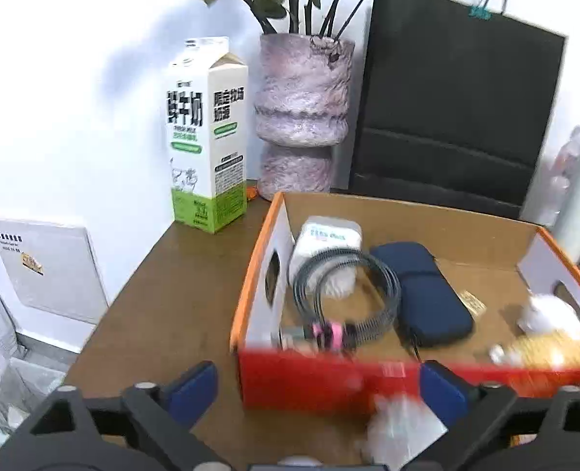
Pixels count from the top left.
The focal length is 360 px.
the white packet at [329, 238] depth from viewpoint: 0.358 meters
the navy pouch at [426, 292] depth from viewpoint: 0.307 meters
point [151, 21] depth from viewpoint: 0.502 meters
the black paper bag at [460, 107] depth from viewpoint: 0.403 meters
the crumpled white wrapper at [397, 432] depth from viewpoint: 0.168 meters
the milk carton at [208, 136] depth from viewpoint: 0.374 meters
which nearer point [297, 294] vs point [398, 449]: point [398, 449]
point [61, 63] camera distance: 0.550 meters
